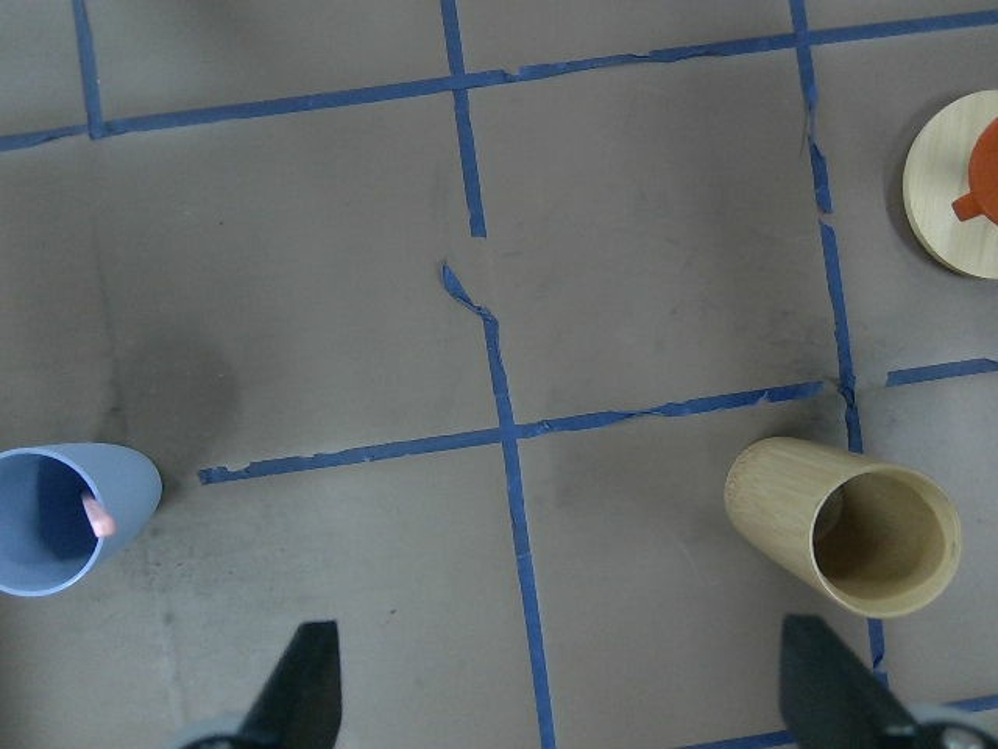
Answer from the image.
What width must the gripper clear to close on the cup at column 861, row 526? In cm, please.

7.5 cm

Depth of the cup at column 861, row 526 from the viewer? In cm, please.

46.0 cm

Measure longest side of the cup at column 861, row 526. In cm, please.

14.3 cm

